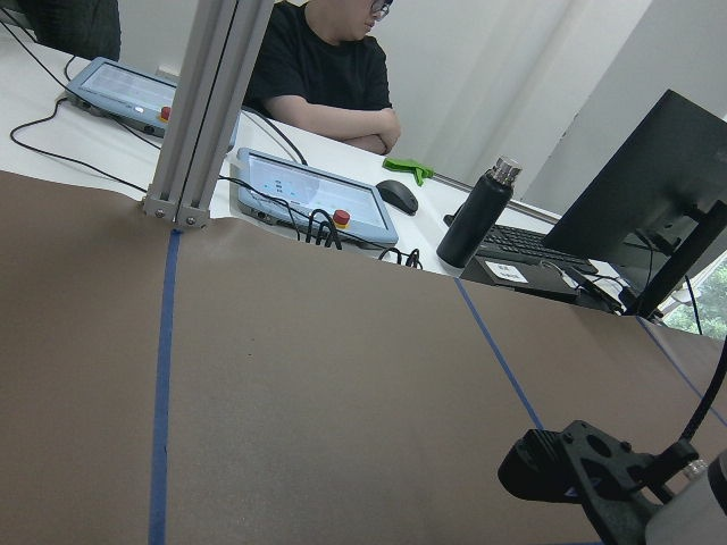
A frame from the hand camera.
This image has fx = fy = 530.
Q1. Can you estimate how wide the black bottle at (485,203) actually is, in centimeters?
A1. 6 centimeters

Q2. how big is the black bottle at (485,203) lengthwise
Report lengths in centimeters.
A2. 23 centimeters

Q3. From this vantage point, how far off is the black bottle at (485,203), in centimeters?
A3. 99 centimeters

